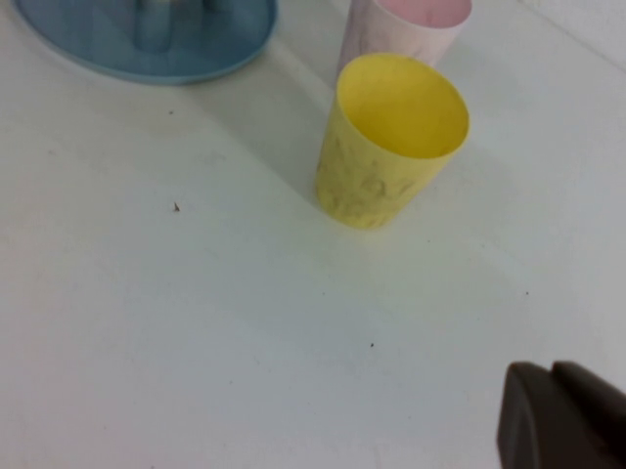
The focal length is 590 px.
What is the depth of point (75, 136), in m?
0.359
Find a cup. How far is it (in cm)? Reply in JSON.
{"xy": [398, 121], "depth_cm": 36.9}
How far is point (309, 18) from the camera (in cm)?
47.5
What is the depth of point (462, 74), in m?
0.489
